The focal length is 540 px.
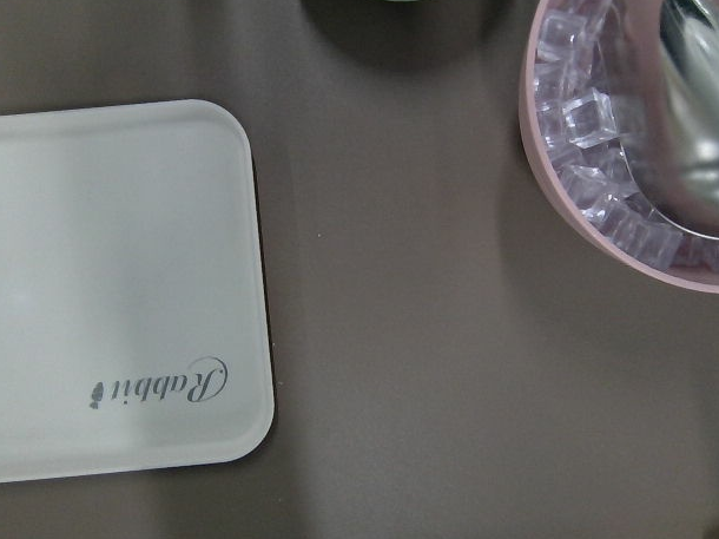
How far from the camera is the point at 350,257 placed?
0.345 meters

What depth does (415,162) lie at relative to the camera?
34.4 centimetres

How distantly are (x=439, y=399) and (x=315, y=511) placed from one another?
106 mm

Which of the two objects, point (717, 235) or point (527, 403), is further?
point (527, 403)

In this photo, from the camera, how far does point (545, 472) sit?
349 millimetres

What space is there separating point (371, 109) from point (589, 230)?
15.7 centimetres

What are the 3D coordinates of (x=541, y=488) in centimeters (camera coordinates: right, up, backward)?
(11.7, -14.1, -35.0)

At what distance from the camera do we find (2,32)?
34.0cm

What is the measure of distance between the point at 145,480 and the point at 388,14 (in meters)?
0.332

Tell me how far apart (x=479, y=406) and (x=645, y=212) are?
15.3 centimetres

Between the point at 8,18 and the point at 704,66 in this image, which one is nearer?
the point at 704,66

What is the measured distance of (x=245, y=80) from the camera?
342 millimetres

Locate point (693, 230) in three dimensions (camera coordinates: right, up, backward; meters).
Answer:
(0.169, 0.020, -0.272)

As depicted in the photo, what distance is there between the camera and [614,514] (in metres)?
0.351

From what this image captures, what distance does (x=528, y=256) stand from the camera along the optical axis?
0.346 metres

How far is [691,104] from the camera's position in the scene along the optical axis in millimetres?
265

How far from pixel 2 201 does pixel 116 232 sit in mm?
73

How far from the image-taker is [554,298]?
13.66 inches

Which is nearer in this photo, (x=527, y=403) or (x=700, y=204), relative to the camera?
(x=700, y=204)

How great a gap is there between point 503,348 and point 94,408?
26.1 cm

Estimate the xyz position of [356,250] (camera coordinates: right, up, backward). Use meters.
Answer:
(-0.002, 0.012, -0.345)
